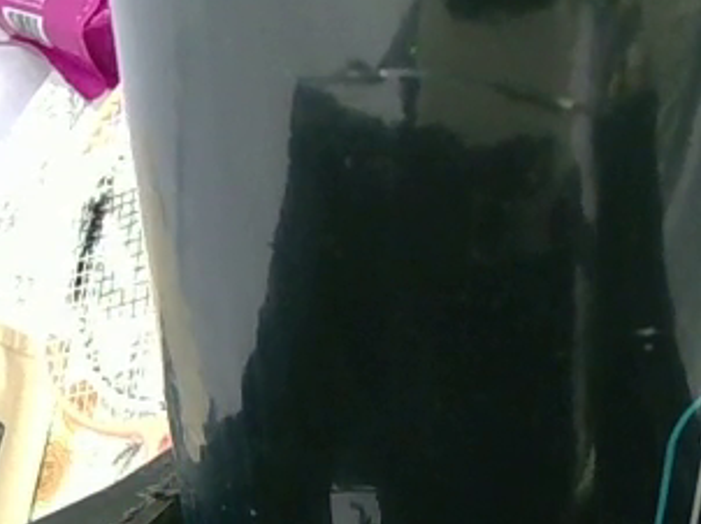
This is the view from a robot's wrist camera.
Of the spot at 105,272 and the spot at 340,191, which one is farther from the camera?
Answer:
the spot at 105,272
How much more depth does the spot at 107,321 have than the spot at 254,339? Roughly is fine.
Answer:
0.46m
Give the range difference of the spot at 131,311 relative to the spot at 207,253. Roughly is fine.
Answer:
0.45m
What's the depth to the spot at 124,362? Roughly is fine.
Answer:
0.52m
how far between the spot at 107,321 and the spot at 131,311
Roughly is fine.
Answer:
0.02m
